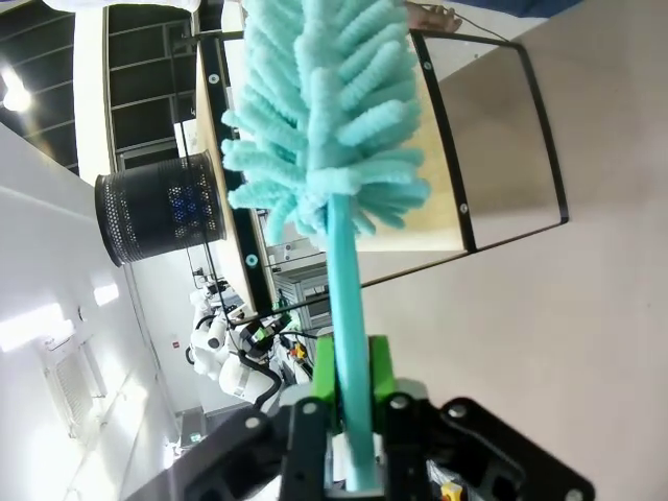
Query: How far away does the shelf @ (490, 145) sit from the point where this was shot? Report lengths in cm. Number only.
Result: 44.3
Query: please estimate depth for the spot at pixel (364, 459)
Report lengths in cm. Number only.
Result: 11.8
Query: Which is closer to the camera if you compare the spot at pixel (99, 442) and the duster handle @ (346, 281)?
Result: duster handle @ (346, 281)
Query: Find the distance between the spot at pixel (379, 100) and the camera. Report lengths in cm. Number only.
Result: 14.1
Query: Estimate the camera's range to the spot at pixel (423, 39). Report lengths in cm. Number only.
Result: 28.9
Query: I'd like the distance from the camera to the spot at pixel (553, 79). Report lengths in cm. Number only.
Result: 31.9
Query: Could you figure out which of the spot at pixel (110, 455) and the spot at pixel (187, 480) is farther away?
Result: spot at pixel (110, 455)
